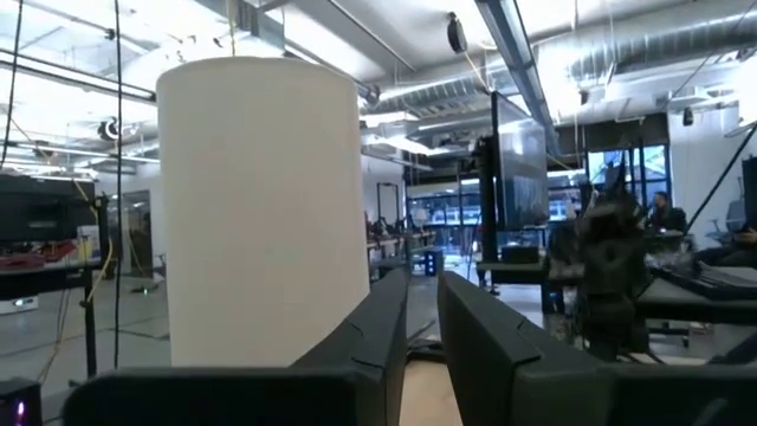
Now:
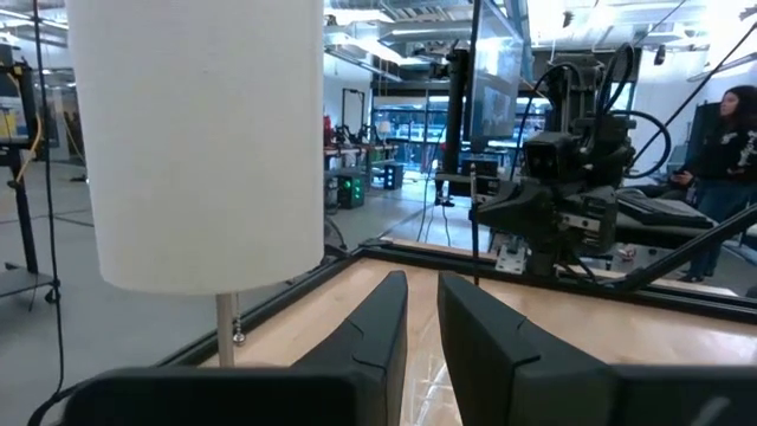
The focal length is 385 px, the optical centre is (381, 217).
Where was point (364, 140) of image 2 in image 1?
[402, 229]
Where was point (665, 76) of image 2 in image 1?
[699, 135]
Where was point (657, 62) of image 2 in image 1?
[686, 123]
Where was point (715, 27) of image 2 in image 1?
[738, 85]
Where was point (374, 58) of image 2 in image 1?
[403, 152]
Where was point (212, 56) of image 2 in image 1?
[275, 224]
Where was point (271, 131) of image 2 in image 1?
[325, 278]
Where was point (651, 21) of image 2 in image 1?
[669, 89]
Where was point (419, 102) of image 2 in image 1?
[451, 187]
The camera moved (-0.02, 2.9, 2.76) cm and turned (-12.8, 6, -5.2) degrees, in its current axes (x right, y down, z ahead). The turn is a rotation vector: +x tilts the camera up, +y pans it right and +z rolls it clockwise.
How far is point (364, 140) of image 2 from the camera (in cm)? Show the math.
In image 1: (402, 229)
Lens distortion: small
With the camera's turn undone = (402, 229) rotated by (12.8, -6, 5.2) degrees = (364, 142)
Shift in y = 142 - 140 = 2 px, too small to triangulate
Depth ≈ 520.3 cm
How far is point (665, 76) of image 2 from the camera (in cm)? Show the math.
In image 1: (699, 135)
Lens distortion: small
With the camera's turn undone = (699, 135) rotated by (12.8, -6, 5.2) degrees = (663, 78)
Shift in x = 663 - 665 = -2 px, too small to triangulate
Depth ≈ 456.5 cm
